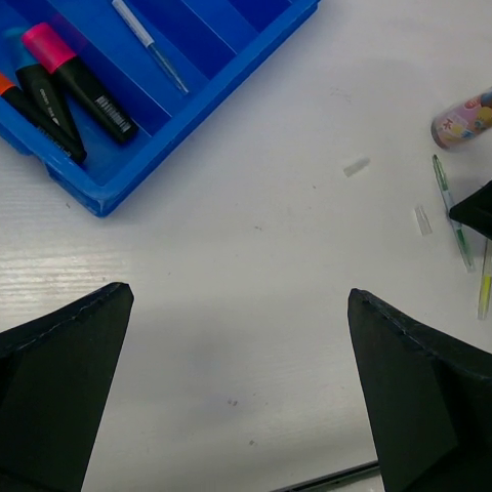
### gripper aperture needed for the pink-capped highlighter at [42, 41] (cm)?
about 2.4 cm

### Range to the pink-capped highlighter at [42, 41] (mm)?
about 305 mm

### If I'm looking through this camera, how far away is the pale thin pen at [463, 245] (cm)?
about 47.6 cm

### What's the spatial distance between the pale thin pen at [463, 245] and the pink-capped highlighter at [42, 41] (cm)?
about 47.2 cm

